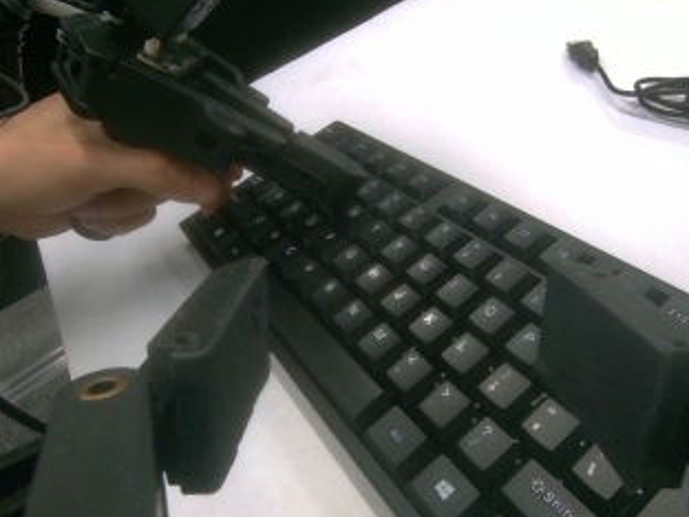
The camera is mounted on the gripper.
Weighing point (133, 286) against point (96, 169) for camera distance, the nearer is point (96, 169).
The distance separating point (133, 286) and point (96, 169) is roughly 99 millimetres.
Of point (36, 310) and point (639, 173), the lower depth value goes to point (639, 173).
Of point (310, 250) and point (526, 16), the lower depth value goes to point (310, 250).
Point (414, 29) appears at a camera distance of 457 millimetres.
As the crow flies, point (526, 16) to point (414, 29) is 103 millimetres.
